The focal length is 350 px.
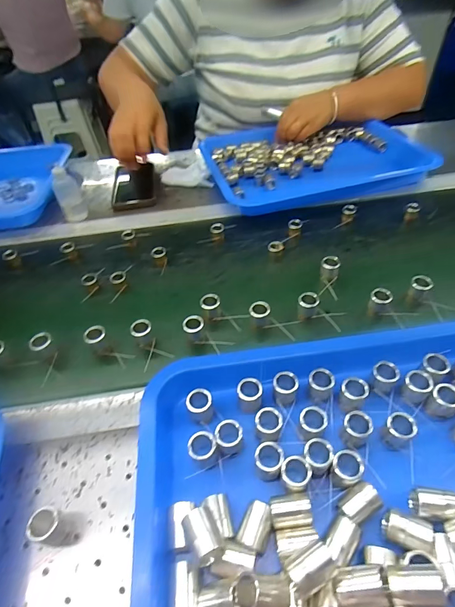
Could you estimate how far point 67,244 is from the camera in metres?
0.522

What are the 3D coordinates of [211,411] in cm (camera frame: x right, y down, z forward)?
(-1.5, 10.3, 33.1)

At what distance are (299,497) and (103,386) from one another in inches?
8.84

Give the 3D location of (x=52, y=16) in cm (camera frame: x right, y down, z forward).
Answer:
(-78.2, -128.5, 160.9)

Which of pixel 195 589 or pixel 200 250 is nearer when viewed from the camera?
pixel 195 589

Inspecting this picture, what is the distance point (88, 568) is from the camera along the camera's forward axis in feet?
0.872

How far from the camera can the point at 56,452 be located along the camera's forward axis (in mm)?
325

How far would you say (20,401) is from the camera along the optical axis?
36.0 cm

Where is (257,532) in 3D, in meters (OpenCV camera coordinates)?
(0.022, 0.170, 0.256)

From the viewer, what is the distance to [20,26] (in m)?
1.572

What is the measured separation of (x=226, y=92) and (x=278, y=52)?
0.126 m

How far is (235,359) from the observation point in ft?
1.152

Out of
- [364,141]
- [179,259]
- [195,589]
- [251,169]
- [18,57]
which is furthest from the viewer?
[18,57]

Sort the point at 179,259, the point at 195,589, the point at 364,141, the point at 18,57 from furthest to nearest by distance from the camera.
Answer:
the point at 18,57
the point at 364,141
the point at 179,259
the point at 195,589

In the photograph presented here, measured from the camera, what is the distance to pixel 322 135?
2.386ft

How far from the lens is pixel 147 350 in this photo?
39.5cm

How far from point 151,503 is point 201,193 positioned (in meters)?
0.506

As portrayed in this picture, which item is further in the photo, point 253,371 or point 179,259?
point 179,259

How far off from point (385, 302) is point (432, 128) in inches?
95.38

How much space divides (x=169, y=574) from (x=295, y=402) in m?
0.166

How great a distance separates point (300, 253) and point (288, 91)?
42.7 centimetres

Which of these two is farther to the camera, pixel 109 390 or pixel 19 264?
pixel 19 264

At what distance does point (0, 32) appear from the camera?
1.602 m
